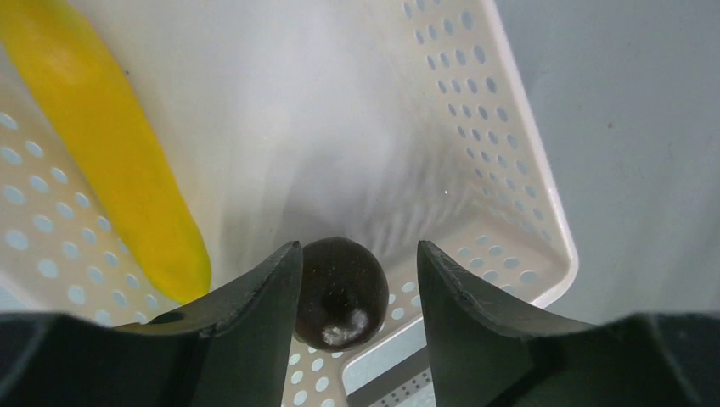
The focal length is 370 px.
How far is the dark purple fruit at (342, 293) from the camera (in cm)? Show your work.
Physical size ≈ 5.9 cm
Edges: (337, 350), (348, 239)
Size in the image = √((348 − 337)² + (350 − 239)²) = 112 px
Distance = focal length × physical size ÷ size in the image = 370 × 5.9 ÷ 112 = 19.5 cm
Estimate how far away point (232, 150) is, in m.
0.210
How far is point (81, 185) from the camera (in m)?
0.178
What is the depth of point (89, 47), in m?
0.154
